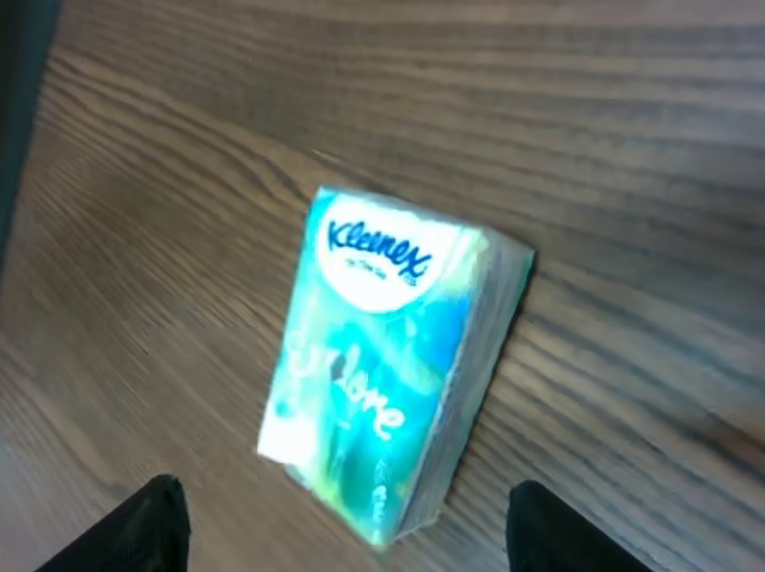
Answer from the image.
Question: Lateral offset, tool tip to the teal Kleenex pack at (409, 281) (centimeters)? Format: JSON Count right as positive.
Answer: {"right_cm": 1.0}

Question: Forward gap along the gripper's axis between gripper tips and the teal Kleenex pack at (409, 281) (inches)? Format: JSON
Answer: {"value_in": 1.6}

